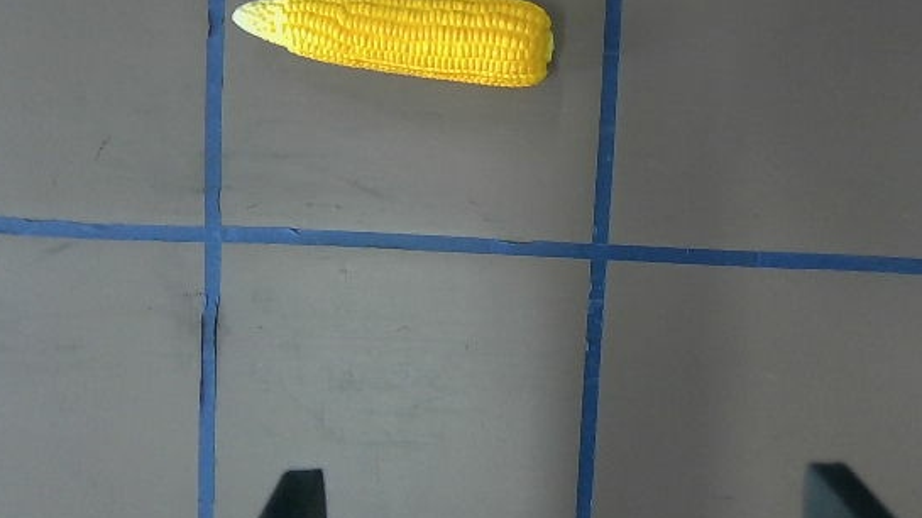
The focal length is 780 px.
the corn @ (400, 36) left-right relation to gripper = left
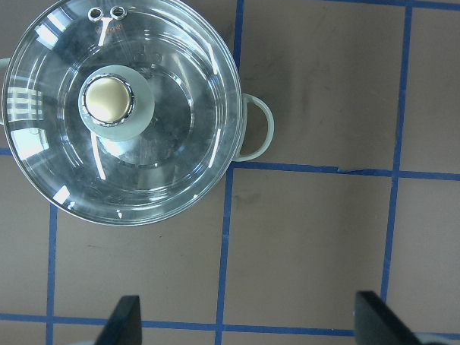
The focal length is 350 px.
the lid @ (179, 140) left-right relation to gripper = left
